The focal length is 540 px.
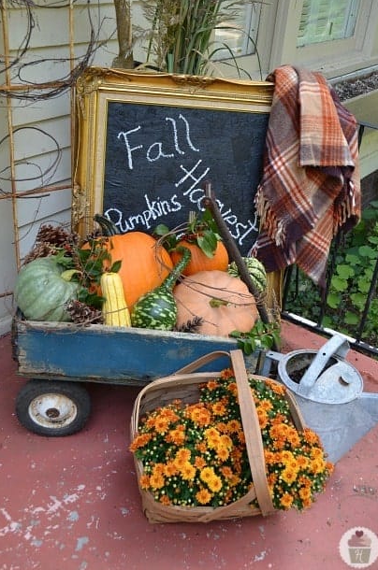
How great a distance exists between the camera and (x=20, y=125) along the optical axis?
7.47 feet

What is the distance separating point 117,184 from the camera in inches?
89.2

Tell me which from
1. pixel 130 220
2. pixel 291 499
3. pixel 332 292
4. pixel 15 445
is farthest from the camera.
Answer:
pixel 332 292

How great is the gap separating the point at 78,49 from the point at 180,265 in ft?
3.68

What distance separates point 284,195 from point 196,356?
83cm

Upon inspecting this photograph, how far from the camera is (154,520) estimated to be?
169 centimetres

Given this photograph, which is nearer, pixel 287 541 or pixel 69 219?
pixel 287 541

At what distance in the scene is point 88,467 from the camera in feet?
6.26

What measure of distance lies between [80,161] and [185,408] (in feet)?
3.70

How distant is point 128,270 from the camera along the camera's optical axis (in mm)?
2000

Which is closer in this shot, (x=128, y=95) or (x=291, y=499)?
(x=291, y=499)

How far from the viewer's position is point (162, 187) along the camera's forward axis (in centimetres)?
232

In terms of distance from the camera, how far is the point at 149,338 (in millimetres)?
1826

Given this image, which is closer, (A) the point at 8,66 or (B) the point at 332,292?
(A) the point at 8,66

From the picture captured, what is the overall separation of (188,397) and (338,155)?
1.13m

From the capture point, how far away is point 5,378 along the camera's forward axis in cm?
228

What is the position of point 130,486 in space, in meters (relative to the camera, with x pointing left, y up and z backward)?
(0.20, -0.70, -1.85)

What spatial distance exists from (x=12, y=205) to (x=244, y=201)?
3.37 ft

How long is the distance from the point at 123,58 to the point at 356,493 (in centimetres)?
192

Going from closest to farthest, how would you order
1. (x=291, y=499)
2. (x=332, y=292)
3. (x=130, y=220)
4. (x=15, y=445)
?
(x=291, y=499) → (x=15, y=445) → (x=130, y=220) → (x=332, y=292)

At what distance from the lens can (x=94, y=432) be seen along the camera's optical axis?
205 cm

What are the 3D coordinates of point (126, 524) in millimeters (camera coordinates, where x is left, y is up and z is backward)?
(200, -773, -1731)

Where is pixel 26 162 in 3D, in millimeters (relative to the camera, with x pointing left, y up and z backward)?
(716, 543, -2368)
